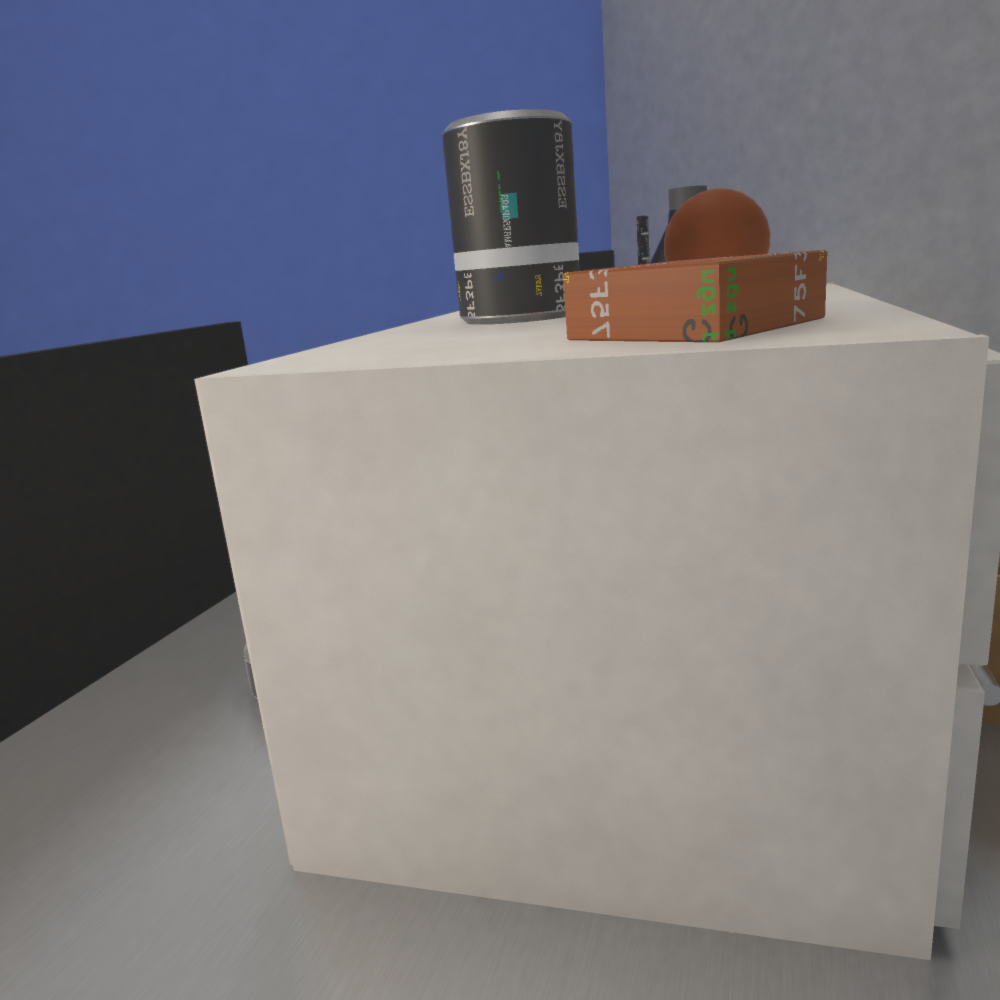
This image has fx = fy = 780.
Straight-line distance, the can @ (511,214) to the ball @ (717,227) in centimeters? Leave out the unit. 13.6
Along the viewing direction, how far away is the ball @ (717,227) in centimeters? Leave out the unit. 47.6
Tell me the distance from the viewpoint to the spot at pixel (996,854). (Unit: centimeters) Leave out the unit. 34.4
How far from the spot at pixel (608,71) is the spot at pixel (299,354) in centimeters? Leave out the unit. 448.1
